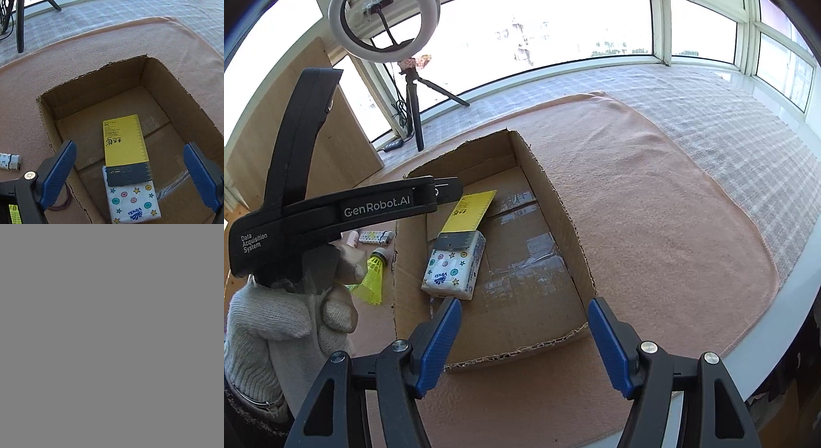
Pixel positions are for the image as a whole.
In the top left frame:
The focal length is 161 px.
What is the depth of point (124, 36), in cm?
34.7
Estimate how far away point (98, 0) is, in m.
0.446
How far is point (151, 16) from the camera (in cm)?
43.3
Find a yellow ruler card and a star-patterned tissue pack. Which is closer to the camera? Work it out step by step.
Yellow ruler card: pixel (125, 148), depth ≈ 18.7 cm
Star-patterned tissue pack: pixel (133, 202), depth ≈ 14.6 cm
Depths: 14.6 < 18.7
Closer: star-patterned tissue pack
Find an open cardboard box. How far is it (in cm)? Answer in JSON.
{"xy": [192, 103], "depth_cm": 19.8}
